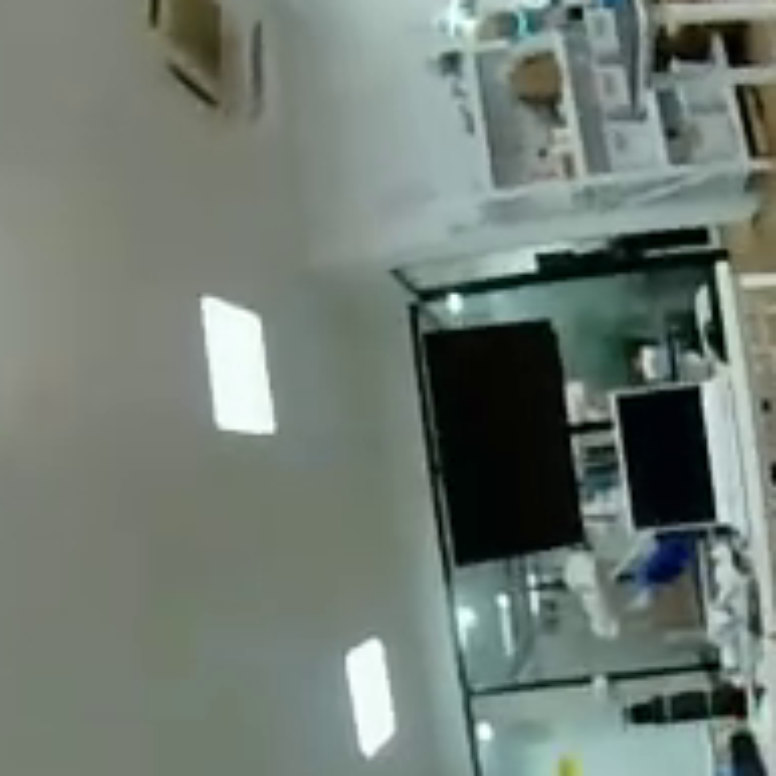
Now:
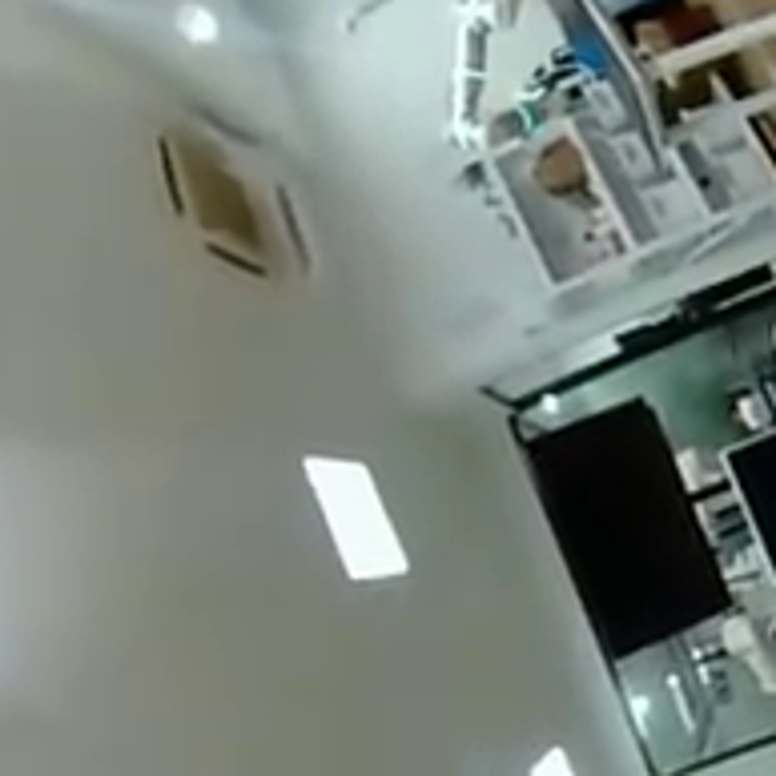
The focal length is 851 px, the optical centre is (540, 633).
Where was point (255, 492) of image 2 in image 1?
[149, 326]
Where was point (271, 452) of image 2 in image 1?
[173, 288]
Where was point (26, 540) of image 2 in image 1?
out of view
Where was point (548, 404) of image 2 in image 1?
[453, 302]
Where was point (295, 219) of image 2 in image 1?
[262, 60]
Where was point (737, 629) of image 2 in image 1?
[581, 565]
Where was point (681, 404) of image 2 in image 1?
[584, 336]
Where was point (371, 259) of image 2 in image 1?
[324, 119]
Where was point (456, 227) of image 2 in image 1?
[416, 108]
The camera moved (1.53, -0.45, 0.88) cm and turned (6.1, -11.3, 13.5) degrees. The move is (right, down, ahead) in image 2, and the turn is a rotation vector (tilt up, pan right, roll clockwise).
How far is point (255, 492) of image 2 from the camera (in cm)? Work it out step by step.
In image 1: (149, 326)
Lens distortion: too large to triangulate
Estimated depth ≈ 307.9 cm
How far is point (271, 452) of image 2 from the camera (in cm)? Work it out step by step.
In image 1: (173, 288)
Lens distortion: too large to triangulate
Estimated depth ≈ 327.4 cm
